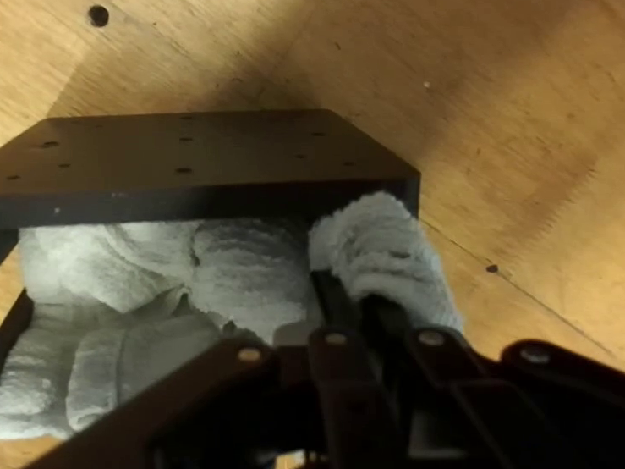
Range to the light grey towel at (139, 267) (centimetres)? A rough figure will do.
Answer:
21 centimetres
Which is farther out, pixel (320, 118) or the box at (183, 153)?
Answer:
pixel (320, 118)
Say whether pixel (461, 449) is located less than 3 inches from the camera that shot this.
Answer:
no
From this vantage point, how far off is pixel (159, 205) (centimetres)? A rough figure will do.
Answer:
16 centimetres
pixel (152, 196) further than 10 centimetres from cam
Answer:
yes
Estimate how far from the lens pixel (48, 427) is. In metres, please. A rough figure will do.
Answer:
0.17 metres
